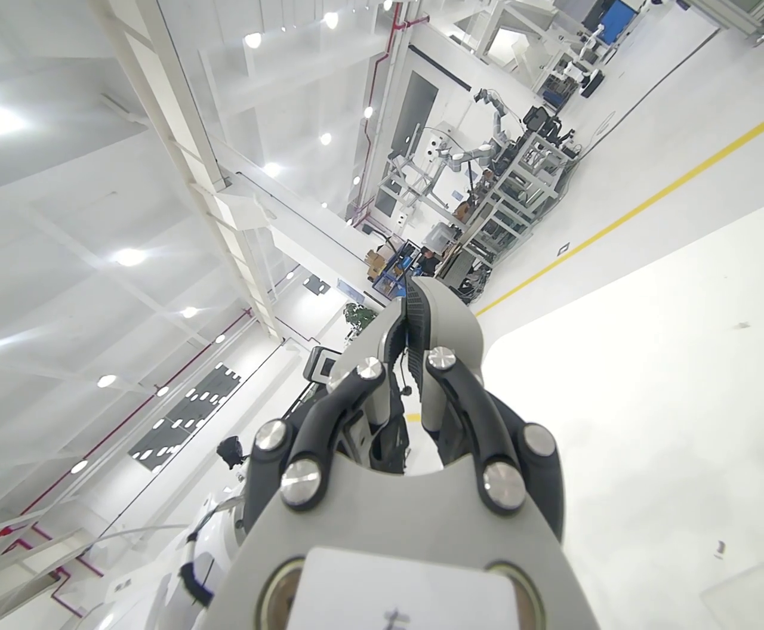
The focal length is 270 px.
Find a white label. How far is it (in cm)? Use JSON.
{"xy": [346, 589], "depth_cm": 4.4}
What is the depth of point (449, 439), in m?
0.082
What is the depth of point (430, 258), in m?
4.370
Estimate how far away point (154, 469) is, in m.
4.947
